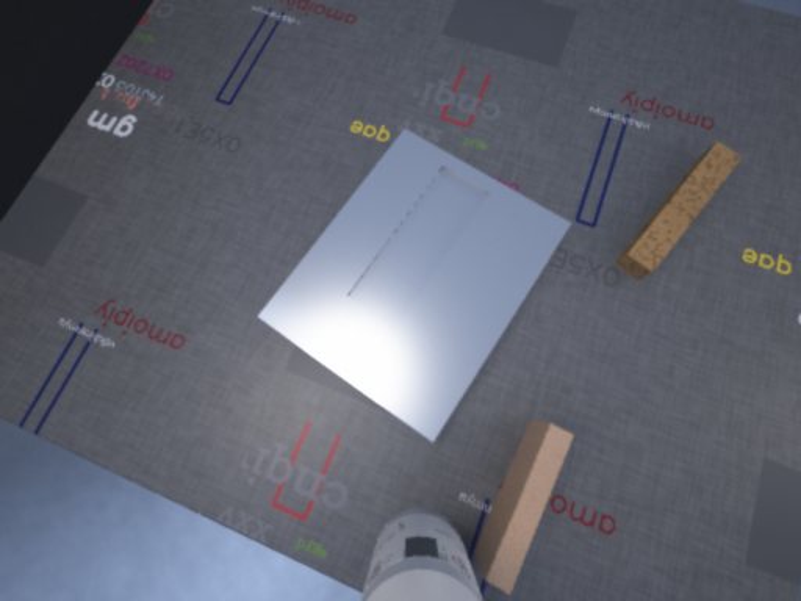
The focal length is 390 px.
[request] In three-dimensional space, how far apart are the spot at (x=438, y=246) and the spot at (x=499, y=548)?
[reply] 22.7 cm.
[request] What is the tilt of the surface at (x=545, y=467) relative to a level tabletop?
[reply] 1 deg.
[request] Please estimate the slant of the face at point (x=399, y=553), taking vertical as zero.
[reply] 0 deg.
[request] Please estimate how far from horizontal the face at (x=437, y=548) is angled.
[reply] 90 deg.
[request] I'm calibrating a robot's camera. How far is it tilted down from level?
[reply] 75 deg.
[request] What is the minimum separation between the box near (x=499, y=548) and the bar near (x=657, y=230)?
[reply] 15.1 cm.
